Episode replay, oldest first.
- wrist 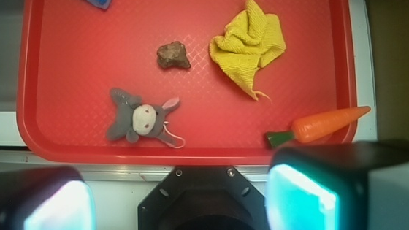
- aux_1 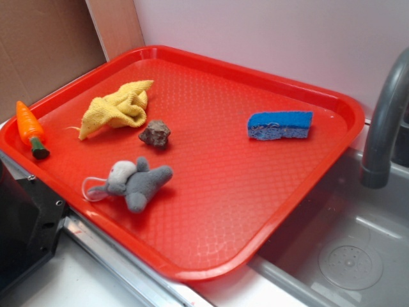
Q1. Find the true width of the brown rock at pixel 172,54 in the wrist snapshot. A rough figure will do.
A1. Around 35 millimeters across.

